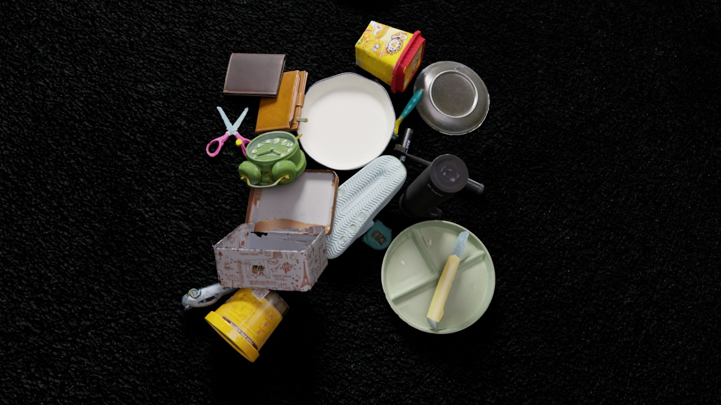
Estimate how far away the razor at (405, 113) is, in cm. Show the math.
Opposite edges: (421, 88), (391, 137)
Actual size parallel to the image plane ≈ 12.6 cm
Size in the image = √((421 − 391)² + (137 − 88)²) = 57 px
Focal length ≈ 520 px
Depth = focal length × actual size ÷ size in the image = 520 × 12.6 ÷ 57 = 114.9 cm
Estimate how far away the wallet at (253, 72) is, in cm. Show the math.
Opposite edges: (225, 75), (282, 75)
Actual size parallel to the image plane ≈ 11.7 cm
Size in the image = 282 − 225 = 57 px
Depth = focal length × actual size ÷ size in the image = 520 × 11.7 ÷ 57 = 106.7 cm
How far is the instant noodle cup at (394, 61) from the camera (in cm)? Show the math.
Opposite edges: (362, 32), (418, 69)
Actual size parallel to the image plane ≈ 14.2 cm
Size in the image = √((418 − 362)² + (69 − 32)²) = 67 px
Depth = focal length × actual size ÷ size in the image = 520 × 14.2 ÷ 67 = 110.2 cm
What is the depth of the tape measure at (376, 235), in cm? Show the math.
Opposite edges: (386, 226), (370, 247)
Actual size parallel to the image plane ≈ 5.4 cm
Size in the image = √((386 − 370)² + (247 − 226)²) = 26 px
Depth = focal length × actual size ÷ size in the image = 520 × 5.4 ÷ 26 = 108.0 cm
